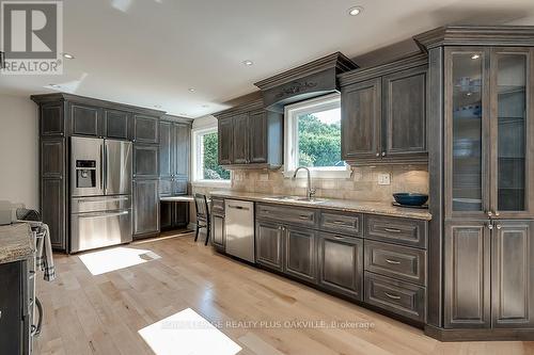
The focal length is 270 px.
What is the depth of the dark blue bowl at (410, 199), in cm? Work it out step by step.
Endpoints: (393, 197), (428, 199)
Physical size ≈ 33.0 cm
Apparent size = √((428 − 393)² + (199 − 197)²) = 35 px
Distance from the camera = focal length × physical size ÷ apparent size = 270 × 33.0 ÷ 35 = 254.6 cm
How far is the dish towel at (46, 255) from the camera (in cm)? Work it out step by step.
Endpoints: (41, 222), (50, 281)
Physical size ≈ 40.0 cm
Apparent size = √((50 − 41)² + (281 − 222)²) = 60 px
Distance from the camera = focal length × physical size ÷ apparent size = 270 × 40.0 ÷ 60 = 180.0 cm
